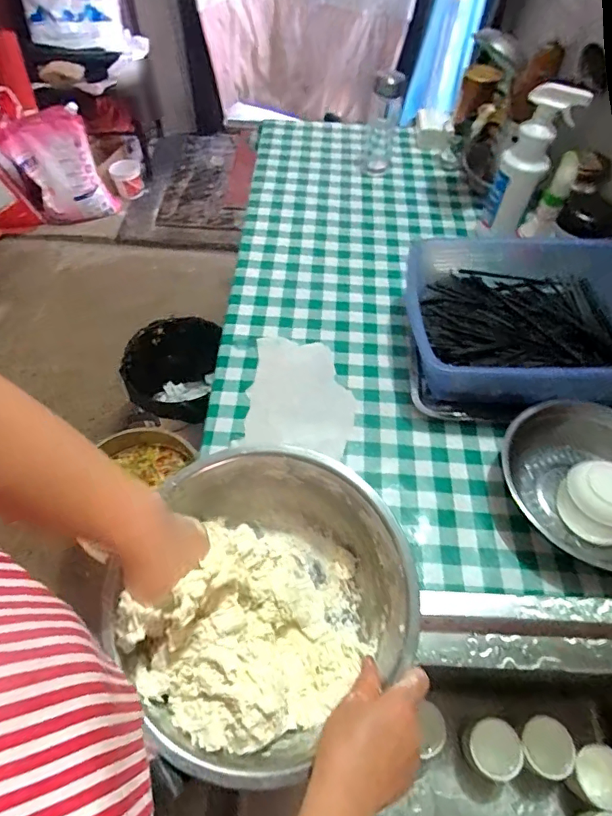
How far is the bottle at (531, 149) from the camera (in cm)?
89.2
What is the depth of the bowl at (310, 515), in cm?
47.1
